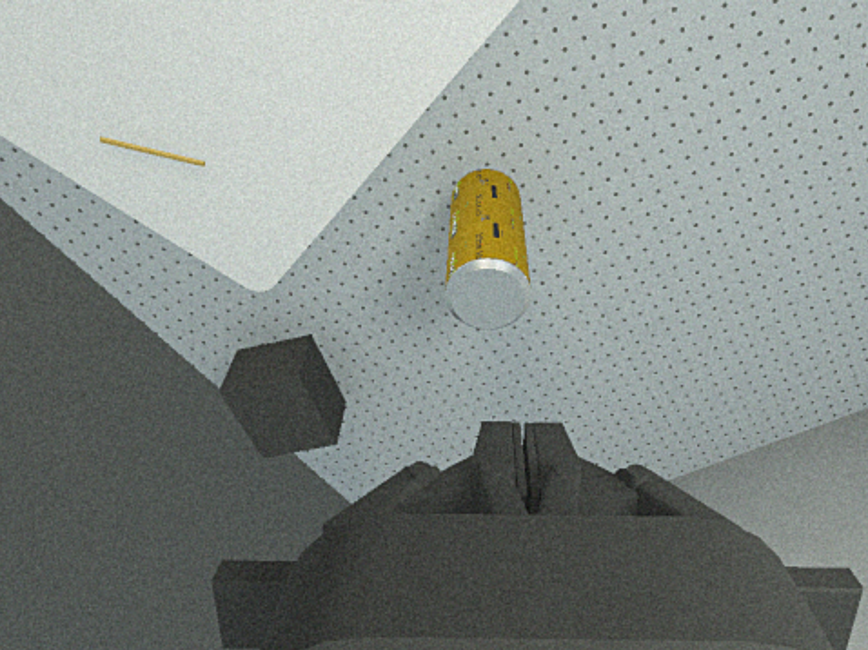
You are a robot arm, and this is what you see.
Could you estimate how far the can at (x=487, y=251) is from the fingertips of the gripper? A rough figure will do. 25 centimetres, roughly.
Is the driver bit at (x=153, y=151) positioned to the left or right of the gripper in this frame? Left, that's it.
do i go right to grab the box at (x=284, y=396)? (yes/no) No
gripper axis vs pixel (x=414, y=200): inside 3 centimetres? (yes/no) No
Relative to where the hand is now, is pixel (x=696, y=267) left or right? My answer: right.
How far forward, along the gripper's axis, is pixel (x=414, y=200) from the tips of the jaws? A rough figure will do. Estimated 37 centimetres.
